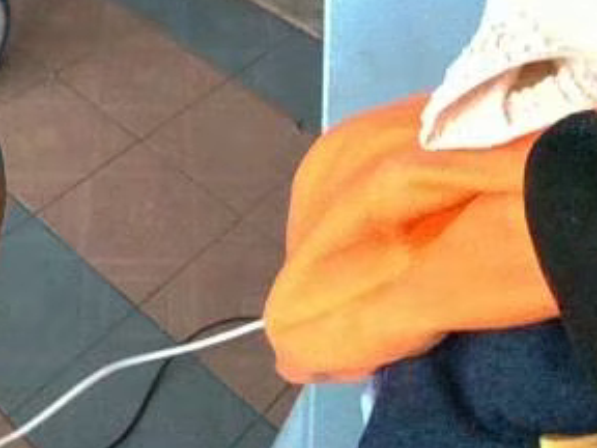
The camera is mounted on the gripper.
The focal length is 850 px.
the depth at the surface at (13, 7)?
roughly 125.0 cm
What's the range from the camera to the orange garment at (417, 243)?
roughly 25.0 cm
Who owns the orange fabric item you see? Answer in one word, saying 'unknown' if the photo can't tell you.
Unknown
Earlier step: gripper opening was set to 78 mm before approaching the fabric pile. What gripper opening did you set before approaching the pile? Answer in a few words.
It was 78 mm.
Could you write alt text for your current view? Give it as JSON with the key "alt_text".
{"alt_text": "Orange, cream and dark fabric items on a pale blue surface, above a tiled floor with a white cable and a black cable."}
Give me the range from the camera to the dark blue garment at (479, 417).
roughly 23.7 cm
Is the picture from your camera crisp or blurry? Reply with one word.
Blurry
